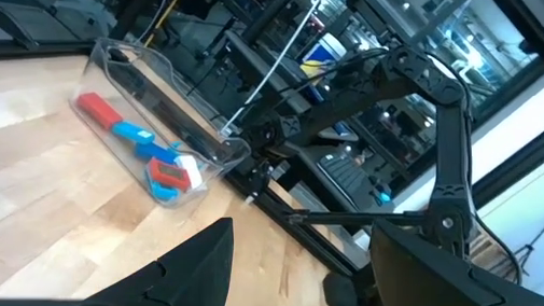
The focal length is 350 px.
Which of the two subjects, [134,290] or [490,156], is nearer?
[134,290]

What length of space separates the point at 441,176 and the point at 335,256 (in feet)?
1.156

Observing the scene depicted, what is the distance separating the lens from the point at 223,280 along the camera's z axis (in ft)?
0.294

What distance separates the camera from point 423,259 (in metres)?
0.076

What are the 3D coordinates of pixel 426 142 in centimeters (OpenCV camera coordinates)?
(153.1, -9.9, 348.7)

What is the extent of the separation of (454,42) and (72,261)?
3.771 m

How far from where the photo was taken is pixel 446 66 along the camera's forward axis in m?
0.542

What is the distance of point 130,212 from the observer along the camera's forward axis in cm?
44.2

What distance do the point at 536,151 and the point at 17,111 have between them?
2.644 feet

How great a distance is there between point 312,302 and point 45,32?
7.694 feet

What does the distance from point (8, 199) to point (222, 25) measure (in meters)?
3.315

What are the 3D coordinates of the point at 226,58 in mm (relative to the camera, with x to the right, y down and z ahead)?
(-151, -312, 1175)

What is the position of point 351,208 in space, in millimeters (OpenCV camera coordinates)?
(217, 152, 947)

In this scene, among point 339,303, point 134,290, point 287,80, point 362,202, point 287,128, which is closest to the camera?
point 134,290

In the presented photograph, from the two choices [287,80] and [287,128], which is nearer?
[287,128]

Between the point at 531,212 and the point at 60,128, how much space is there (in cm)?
367.4

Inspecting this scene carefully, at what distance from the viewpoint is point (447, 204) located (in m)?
0.468

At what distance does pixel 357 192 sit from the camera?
1058mm

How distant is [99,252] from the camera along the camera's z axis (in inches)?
14.39

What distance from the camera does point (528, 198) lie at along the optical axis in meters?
3.035

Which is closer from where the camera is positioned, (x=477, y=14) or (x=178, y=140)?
(x=178, y=140)

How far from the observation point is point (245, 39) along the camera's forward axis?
114.6cm

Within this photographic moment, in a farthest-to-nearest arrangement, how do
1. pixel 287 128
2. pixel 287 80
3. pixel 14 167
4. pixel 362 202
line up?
pixel 287 80
pixel 362 202
pixel 287 128
pixel 14 167
